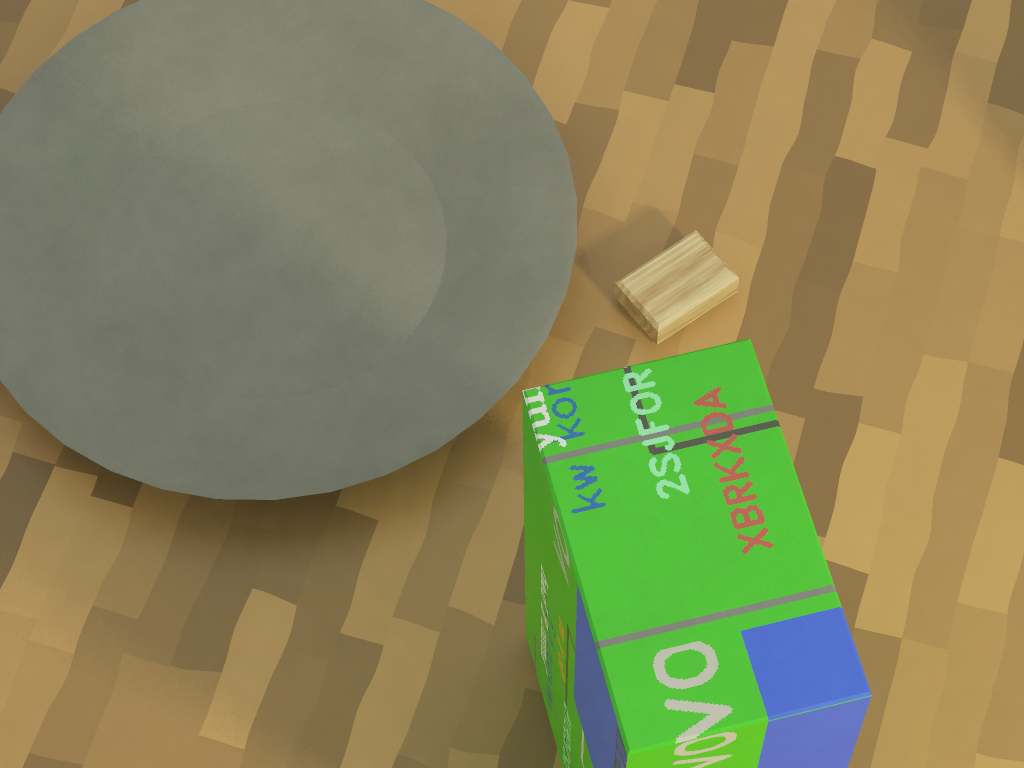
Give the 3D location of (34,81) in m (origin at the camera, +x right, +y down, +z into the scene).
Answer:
(-0.162, -0.103, 0.837)

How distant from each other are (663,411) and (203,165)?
0.28m

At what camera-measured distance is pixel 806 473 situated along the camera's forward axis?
2.584ft

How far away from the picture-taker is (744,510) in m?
0.60

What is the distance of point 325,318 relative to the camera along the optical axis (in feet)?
2.66

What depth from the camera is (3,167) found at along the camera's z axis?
0.82 m

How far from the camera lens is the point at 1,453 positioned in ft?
2.60

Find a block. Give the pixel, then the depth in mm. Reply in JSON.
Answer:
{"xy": [676, 287], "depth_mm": 806}

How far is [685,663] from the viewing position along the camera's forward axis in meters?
0.58

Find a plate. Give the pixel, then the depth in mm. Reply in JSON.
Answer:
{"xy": [276, 240], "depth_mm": 825}

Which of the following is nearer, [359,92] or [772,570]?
[772,570]

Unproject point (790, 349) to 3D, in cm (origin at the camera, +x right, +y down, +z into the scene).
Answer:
(9.1, -1.1, 80.9)

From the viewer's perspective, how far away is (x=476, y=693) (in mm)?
754

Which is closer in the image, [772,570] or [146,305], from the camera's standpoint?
[772,570]

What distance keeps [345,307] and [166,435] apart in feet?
0.25

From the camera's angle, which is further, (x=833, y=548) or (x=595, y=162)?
(x=595, y=162)

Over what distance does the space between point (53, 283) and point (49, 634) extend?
0.12 m

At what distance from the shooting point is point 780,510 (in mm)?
601

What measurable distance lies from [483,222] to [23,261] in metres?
0.15
